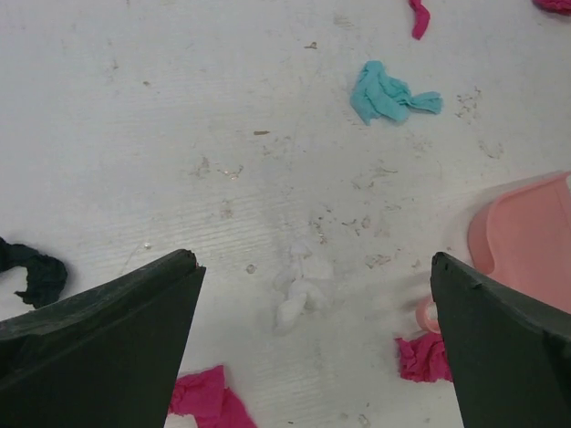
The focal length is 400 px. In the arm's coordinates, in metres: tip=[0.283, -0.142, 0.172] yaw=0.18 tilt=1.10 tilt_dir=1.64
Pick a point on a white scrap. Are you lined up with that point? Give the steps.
White scrap: at (301, 287)
Spot straight below the gripper: (277, 276)
Error right in the image ≈ 0.018 m
Error up in the image ≈ -0.008 m
Image right, in the arm's axes = (cos(yaw), sin(yaw)) = (cos(0.18), sin(0.18)) = (0.984, 0.179)
Image up, in the arm's axes = (-sin(yaw), cos(yaw)) = (-0.179, 0.984)
Move = error right · image right + error up · image up = 0.018 · (0.984, 0.179) + (-0.008) · (-0.179, 0.984) = (0.019, -0.005) m
Target = tip + move = (0.283, -0.142) + (0.019, -0.005) = (0.302, -0.147) m
Distance to move = √(0.019² + (-0.005)²) = 0.01965 m
Lined up (within 0.02 m)? 0.01965 < 0.02, so yes
